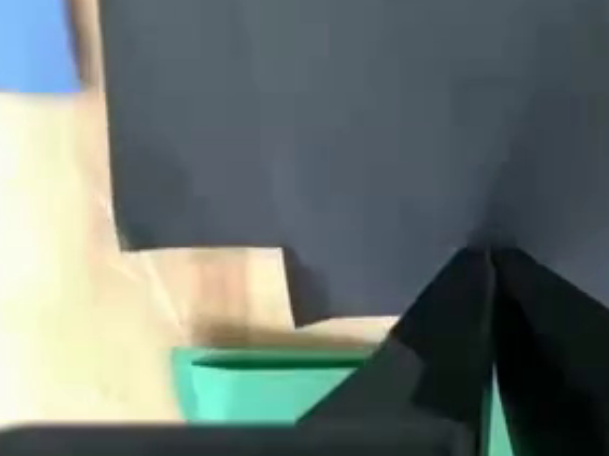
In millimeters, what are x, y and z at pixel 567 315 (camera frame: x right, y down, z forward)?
(30, 10, 77)

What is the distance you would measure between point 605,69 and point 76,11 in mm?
78

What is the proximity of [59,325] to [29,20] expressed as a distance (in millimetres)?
53

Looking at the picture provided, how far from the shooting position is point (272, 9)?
0.329 feet

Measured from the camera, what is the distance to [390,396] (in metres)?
0.063

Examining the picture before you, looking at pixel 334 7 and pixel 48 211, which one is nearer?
pixel 334 7

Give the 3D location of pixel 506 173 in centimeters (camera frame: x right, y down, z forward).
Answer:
(3.0, -0.8, 10.1)

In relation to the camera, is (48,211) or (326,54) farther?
(48,211)

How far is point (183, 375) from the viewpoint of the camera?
12.8 cm

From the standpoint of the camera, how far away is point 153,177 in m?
0.116

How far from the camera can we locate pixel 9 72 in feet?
0.377

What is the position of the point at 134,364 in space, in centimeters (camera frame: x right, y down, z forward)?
(-2.9, 2.4, 13.2)

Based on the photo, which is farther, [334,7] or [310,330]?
[310,330]

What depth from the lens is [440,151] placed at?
4.02 inches

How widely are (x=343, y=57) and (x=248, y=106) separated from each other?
0.017 meters

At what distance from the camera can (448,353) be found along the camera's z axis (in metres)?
0.070

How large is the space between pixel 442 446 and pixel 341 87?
7.4 cm

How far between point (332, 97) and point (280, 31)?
0.012 m

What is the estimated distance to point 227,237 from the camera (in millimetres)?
117

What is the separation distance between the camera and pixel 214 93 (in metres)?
0.107

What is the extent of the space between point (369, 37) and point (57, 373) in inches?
3.30
